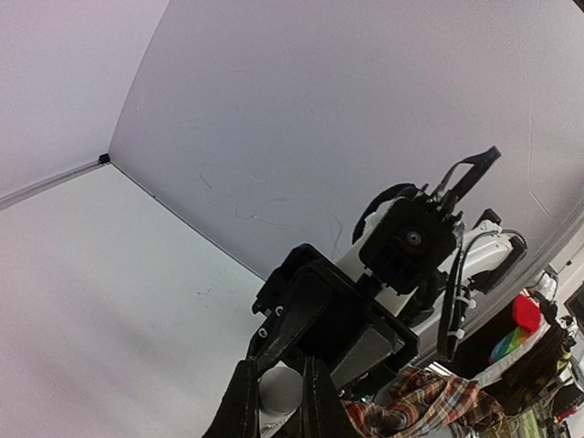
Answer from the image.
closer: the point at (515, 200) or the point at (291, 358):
point at (291, 358)
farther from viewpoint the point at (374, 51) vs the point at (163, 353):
point at (374, 51)
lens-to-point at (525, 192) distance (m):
0.535
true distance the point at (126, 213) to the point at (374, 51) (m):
0.622
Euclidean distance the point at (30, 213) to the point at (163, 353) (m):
0.381
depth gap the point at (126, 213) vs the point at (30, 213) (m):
0.166
